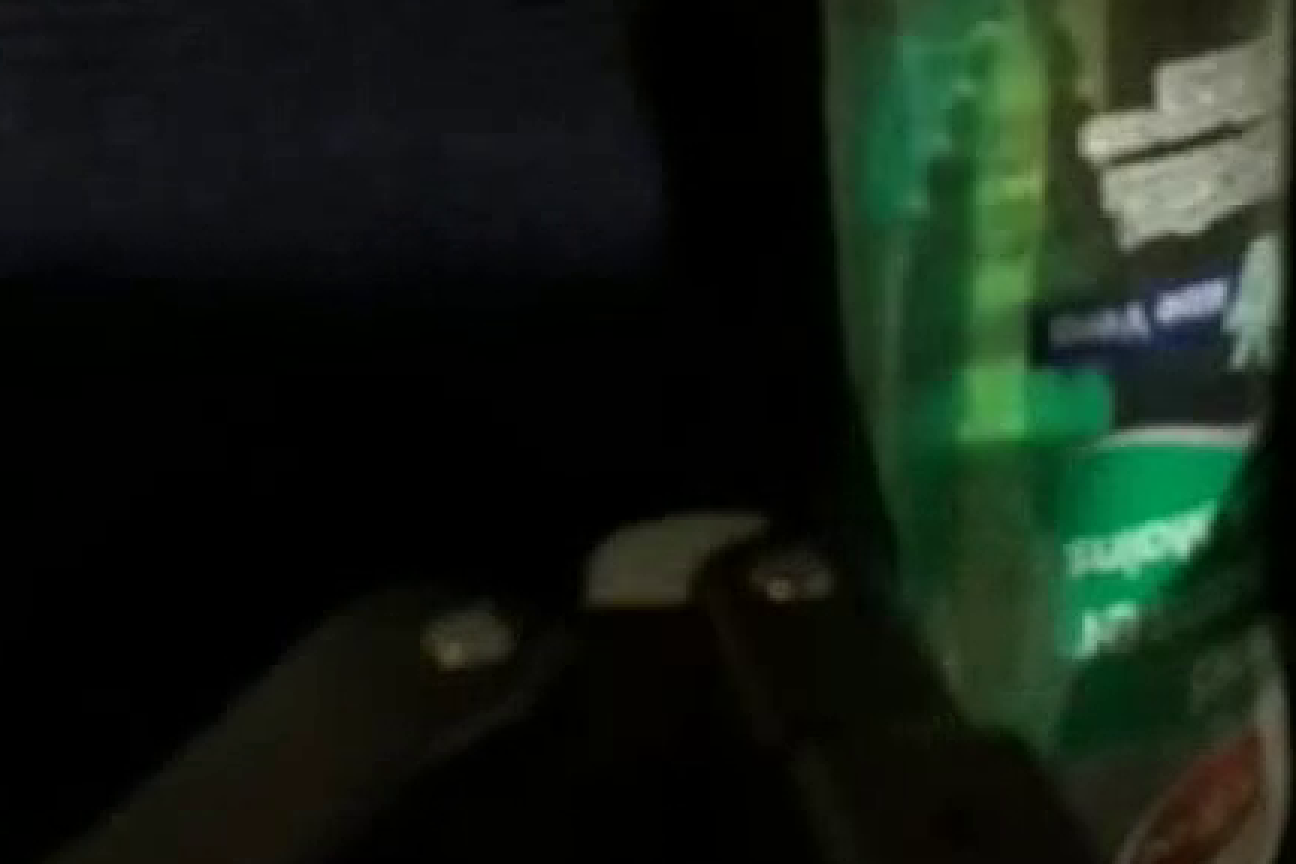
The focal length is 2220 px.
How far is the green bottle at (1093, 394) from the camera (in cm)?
14.9
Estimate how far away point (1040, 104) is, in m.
0.141
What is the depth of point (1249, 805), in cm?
16.2
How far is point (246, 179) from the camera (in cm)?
17.8
